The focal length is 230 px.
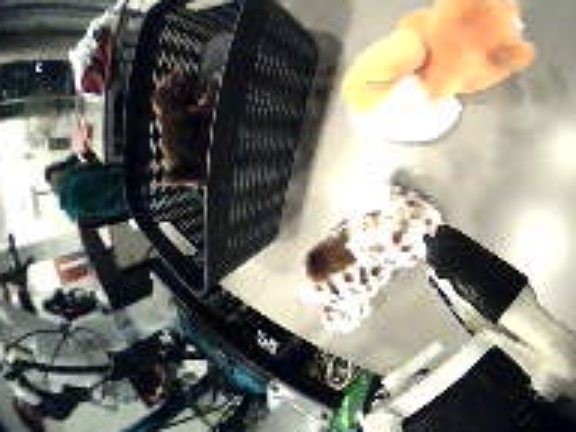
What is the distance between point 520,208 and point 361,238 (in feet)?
0.558

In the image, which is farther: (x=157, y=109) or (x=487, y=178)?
(x=157, y=109)

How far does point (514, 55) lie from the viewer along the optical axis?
0.232 feet

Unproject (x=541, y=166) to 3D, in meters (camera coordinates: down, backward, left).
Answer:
(-0.038, -0.126, -0.239)

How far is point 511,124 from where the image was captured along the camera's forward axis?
0.443 feet

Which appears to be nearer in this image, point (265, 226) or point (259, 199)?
point (259, 199)

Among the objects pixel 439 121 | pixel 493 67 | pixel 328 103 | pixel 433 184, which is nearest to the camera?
pixel 493 67

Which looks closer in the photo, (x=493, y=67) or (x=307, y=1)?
(x=493, y=67)

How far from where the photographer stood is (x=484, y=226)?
0.178 m

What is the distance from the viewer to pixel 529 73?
0.106 meters

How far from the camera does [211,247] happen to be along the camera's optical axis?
23.8 centimetres

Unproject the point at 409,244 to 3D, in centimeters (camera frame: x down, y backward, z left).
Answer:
(2.6, -16.9, -9.8)

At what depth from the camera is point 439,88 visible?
13.1 centimetres

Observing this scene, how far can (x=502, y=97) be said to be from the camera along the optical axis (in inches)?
5.22

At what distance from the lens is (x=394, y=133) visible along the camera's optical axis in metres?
0.179

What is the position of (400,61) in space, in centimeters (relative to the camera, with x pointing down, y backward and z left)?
(-11.0, -12.4, -7.7)

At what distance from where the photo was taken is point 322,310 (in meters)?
0.235

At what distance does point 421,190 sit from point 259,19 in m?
0.231

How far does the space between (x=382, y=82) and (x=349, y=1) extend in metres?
0.170

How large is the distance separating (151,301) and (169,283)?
0.273 feet

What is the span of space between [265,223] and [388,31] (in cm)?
28.4

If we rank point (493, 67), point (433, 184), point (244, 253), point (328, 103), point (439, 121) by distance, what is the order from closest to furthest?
point (493, 67) < point (439, 121) < point (433, 184) < point (328, 103) < point (244, 253)

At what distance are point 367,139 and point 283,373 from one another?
0.453 m
